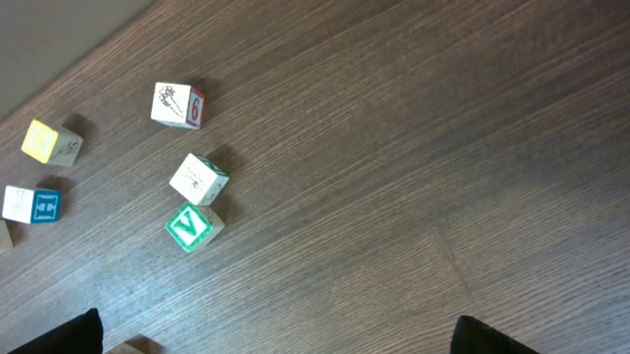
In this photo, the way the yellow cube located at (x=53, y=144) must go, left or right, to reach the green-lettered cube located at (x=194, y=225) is right.
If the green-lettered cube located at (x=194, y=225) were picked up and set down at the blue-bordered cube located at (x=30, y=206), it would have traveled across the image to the left.
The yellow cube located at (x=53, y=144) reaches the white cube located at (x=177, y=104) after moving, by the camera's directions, 11.2 cm to the right, 2.7 cm up and 2.3 cm back.
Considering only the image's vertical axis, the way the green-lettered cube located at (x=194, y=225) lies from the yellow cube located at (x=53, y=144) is down.
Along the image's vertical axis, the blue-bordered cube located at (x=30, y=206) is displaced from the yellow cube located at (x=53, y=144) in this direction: down.
